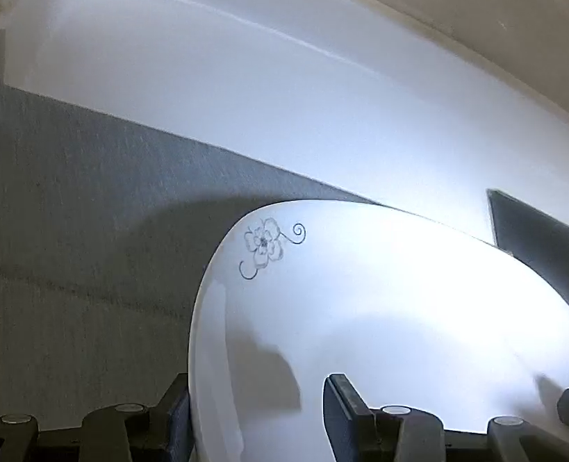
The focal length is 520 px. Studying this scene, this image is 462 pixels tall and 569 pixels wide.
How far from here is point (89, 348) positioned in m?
0.232

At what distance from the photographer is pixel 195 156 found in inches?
12.13

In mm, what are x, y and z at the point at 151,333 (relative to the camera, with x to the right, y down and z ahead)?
(-66, 50, 248)

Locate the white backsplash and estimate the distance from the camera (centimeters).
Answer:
[280, 74], 35.7 centimeters

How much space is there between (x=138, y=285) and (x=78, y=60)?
5.96 inches

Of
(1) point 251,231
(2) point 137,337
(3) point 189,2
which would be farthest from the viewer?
(3) point 189,2

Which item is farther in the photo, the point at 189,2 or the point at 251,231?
the point at 189,2

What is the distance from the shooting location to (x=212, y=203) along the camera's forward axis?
0.973ft

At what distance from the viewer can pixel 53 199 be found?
0.851 ft

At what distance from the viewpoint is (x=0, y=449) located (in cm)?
7.5

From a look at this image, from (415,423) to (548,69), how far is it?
21.82 inches

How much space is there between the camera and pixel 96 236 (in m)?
0.261

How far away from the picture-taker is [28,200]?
9.95 inches

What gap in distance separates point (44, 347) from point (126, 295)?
50 mm

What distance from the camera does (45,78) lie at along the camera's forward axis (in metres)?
0.285

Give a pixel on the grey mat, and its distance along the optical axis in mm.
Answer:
(58,228), 253 mm

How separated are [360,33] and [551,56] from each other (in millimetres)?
264

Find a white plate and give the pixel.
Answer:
(390, 324)

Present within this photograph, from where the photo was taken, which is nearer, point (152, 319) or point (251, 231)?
point (251, 231)

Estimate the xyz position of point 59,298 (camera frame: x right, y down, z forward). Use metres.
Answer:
(-0.111, 0.032, 0.238)
